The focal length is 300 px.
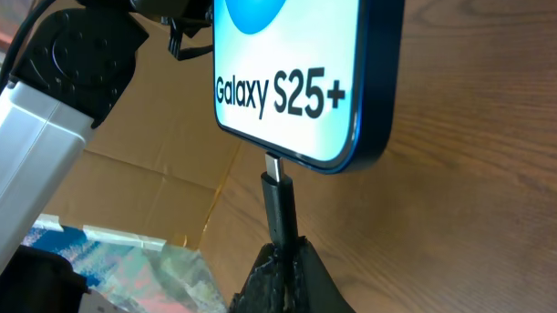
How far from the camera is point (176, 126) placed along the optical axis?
88.8cm

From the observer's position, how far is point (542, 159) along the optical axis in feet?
0.991

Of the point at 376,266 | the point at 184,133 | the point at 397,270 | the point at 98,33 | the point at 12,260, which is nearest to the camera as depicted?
the point at 98,33

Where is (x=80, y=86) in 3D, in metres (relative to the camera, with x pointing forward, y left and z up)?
(0.192, 0.129, 0.045)

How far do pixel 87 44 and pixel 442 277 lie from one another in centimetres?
40.8

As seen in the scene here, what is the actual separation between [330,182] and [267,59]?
501 millimetres

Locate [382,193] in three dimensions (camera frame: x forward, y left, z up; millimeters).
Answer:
(450, -159, -56)

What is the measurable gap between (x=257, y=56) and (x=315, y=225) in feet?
1.652

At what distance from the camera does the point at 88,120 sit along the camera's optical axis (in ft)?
0.669

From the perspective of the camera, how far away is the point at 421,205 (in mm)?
393

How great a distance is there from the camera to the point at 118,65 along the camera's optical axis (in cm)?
19.5

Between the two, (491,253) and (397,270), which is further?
(397,270)

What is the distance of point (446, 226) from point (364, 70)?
37.7cm

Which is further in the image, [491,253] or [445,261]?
[445,261]

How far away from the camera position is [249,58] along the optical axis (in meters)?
0.078

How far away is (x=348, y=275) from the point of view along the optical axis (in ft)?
1.472

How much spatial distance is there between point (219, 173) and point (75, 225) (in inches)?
16.92

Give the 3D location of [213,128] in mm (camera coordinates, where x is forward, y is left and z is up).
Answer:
(935, 204, 88)

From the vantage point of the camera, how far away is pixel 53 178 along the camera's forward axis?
209 millimetres

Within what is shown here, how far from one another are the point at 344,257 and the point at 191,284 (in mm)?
720

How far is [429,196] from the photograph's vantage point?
0.388m

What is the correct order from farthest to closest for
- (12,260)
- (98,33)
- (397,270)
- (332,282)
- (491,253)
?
1. (397,270)
2. (491,253)
3. (12,260)
4. (98,33)
5. (332,282)

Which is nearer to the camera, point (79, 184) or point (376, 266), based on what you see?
point (376, 266)
